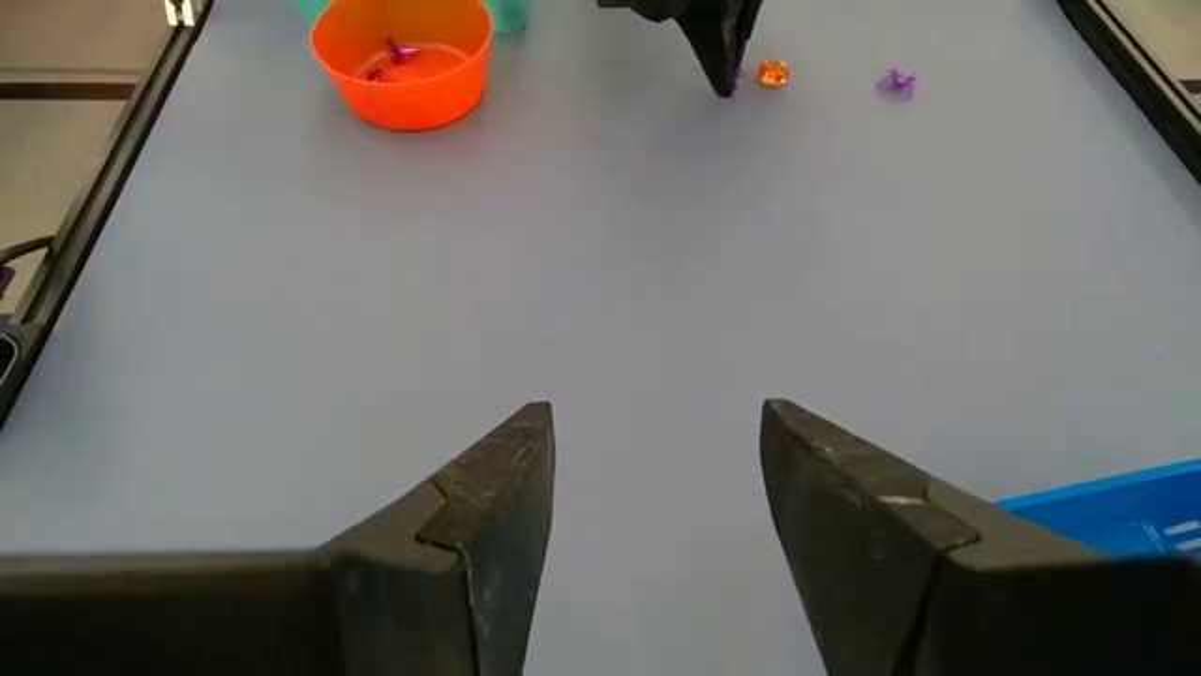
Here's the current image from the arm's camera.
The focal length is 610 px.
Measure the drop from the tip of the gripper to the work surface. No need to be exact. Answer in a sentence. The tool tip's height over the work surface is 182 mm.
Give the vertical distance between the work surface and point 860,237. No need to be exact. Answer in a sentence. Measured up from the work surface, point 860,237 is at 0 mm.
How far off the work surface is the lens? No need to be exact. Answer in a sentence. The lens's height over the work surface is 284 mm.
